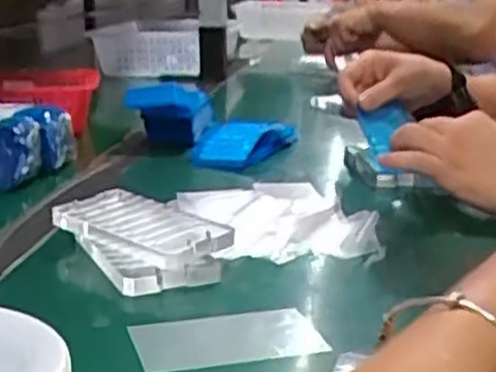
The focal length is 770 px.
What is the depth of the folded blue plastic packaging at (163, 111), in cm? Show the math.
Opposite edges: (124, 102), (210, 102)
Actual size ≈ 10.5 cm
Size in pixels = 210 − 124 = 86 px
Distance from the camera = focal length × actual size / size in pixels = 770 × 10.5 / 86 = 94.0 cm
